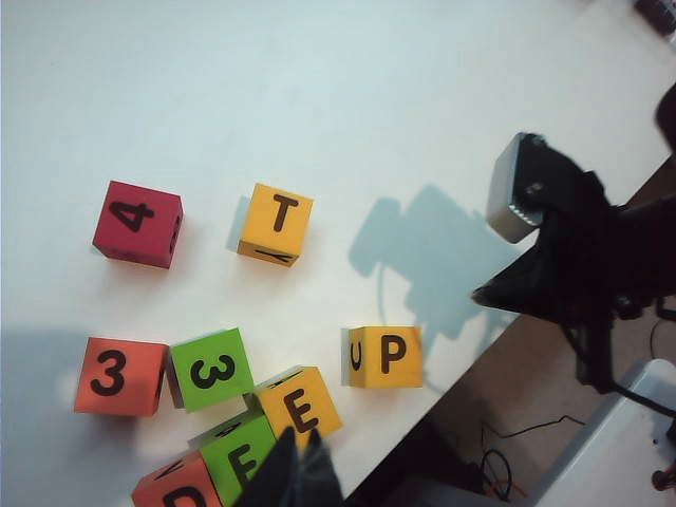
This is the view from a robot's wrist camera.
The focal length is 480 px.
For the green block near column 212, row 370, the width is 51 millimetres.
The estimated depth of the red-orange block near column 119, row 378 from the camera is 338 millimetres.
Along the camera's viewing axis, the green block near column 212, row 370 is 355 millimetres out.
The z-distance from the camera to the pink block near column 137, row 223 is 361 millimetres.
